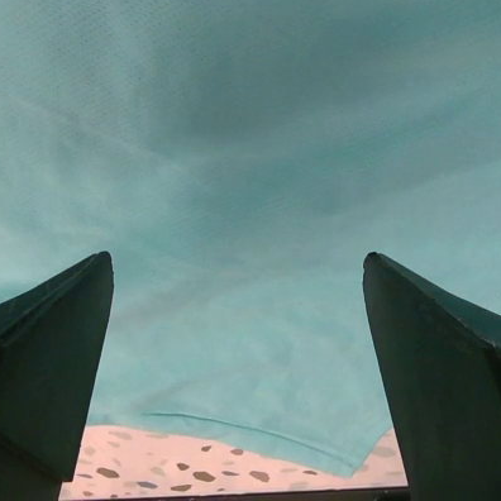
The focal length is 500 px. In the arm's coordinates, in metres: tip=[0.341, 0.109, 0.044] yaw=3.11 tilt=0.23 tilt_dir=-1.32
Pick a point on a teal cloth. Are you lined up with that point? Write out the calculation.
Teal cloth: at (238, 92)
Where the gripper would land: (244, 194)
Error right in the picture ≈ -0.001 m
Error up in the picture ≈ 0.040 m
Picture right, in the arm's axes = (cos(yaw), sin(yaw)) = (cos(3.11), sin(3.11)) = (-1.000, 0.032)
Picture up, in the arm's axes = (-sin(yaw), cos(yaw)) = (-0.032, -1.000)
Move = error right · picture right + error up · picture up = -0.001 · (-1.000, 0.032) + 0.040 · (-0.032, -1.000) = (0.000, -0.040) m
New position = tip + move = (0.341, 0.109) + (0.000, -0.040) = (0.341, 0.069) m
Distance to move = √(0.000² + (-0.040)²) = 0.040 m
Lined up (within 0.02 m)? 0.040 ≥ 0.02, so no
